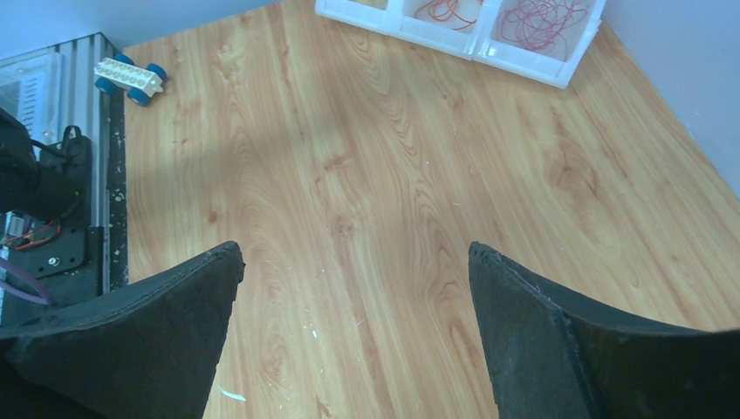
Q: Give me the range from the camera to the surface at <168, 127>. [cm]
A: The surface at <168, 127> sits about 53.7 centimeters away.
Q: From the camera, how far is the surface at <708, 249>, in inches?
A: 15.6 inches.
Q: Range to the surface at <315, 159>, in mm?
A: It's roughly 491 millimeters from the lens.
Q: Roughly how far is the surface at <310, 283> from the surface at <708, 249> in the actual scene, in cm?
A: ~43.3 centimeters
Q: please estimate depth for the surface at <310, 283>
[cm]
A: About 43.1 centimeters.
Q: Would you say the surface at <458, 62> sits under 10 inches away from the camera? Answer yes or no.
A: no
